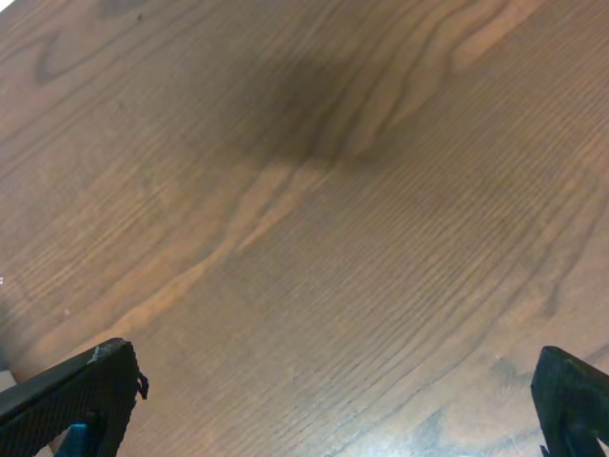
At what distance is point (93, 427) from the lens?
8.6 cm

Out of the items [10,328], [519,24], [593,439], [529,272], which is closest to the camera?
[593,439]

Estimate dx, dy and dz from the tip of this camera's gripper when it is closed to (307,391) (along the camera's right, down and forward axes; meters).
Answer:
(-0.003, 0.085, 0.207)

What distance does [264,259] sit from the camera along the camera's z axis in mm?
324

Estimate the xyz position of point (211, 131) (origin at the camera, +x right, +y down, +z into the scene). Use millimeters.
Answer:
(-78, -82, 352)

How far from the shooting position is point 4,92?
1.325 feet

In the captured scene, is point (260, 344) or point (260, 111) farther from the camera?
point (260, 111)

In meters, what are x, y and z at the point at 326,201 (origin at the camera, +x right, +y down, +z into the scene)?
(0.018, -0.021, 0.321)

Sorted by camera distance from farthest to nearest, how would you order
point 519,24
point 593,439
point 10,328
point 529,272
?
point 10,328 > point 519,24 > point 529,272 > point 593,439

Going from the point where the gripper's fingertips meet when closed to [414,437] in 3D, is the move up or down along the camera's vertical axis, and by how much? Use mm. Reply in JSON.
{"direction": "down", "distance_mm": 111}

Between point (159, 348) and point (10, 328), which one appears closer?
point (159, 348)

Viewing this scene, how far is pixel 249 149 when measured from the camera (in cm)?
34.2

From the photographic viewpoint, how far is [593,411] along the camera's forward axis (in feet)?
0.228

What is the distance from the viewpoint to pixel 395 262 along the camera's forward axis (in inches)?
11.91

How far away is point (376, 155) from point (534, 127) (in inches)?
4.71

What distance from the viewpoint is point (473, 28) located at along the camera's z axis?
318 mm

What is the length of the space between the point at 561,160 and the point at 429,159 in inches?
3.73

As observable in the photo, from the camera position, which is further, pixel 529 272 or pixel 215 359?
pixel 215 359

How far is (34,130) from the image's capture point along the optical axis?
0.390 meters

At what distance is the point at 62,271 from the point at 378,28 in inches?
13.15

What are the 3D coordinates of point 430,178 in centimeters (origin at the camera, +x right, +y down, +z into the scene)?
(9.6, -3.8, 30.7)

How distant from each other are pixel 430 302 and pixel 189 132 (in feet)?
0.788

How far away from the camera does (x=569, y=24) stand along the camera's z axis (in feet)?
0.991

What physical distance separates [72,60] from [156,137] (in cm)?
12.3

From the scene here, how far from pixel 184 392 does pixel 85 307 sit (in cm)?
11.1

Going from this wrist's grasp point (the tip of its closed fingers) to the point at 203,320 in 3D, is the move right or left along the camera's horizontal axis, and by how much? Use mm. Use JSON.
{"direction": "left", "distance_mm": 84}

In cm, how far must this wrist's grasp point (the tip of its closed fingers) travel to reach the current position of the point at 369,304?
21.2
